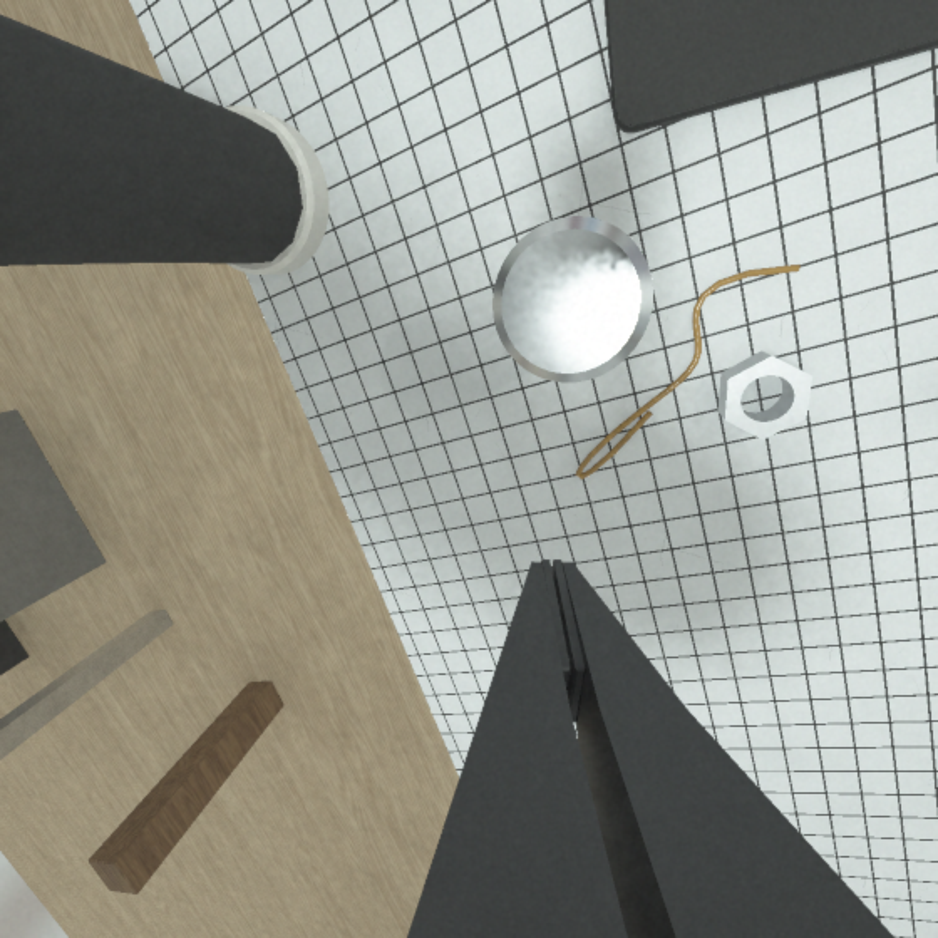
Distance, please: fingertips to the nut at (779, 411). around 20.6 centimeters
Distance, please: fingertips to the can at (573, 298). around 9.2 centimeters
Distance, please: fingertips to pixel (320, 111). around 30.3 centimeters
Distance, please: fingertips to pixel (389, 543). around 26.3 centimeters
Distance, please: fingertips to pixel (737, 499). around 21.9 centimeters
